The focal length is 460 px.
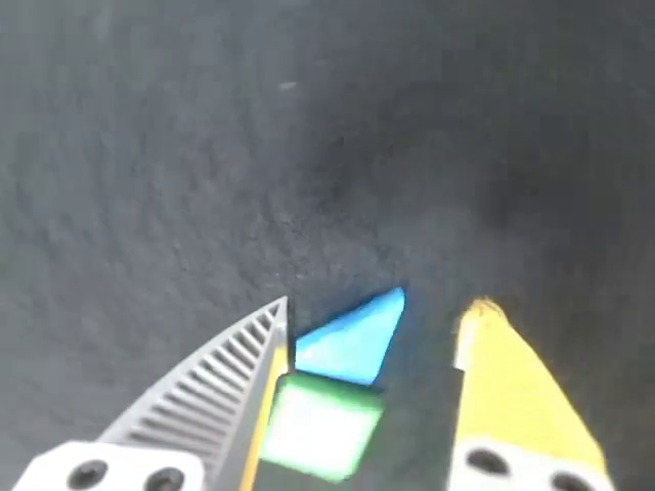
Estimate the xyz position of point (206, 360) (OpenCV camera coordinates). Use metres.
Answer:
(-0.023, 0.025, 0.097)

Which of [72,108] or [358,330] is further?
[358,330]

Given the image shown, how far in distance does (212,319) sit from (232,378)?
0.068 m

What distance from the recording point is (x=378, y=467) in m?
0.187

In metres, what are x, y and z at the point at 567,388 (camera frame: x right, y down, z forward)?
(0.092, 0.054, 0.171)

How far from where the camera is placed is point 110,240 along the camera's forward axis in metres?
0.147

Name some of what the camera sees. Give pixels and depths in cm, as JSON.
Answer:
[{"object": "green square", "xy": [318, 423], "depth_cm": 15.0}, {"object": "blue triangle", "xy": [348, 341], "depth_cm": 15.3}]

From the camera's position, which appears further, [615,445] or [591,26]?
[615,445]

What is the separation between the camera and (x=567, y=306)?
15.7 centimetres

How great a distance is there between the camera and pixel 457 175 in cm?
13.9

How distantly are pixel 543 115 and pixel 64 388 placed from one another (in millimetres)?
185

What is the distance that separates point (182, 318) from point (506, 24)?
131mm

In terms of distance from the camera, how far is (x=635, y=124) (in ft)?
0.437

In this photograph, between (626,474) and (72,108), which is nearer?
(72,108)

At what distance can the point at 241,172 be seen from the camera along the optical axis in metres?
0.138

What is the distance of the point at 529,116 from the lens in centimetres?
13.2

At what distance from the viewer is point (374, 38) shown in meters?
0.124

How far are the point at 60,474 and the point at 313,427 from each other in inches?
3.69
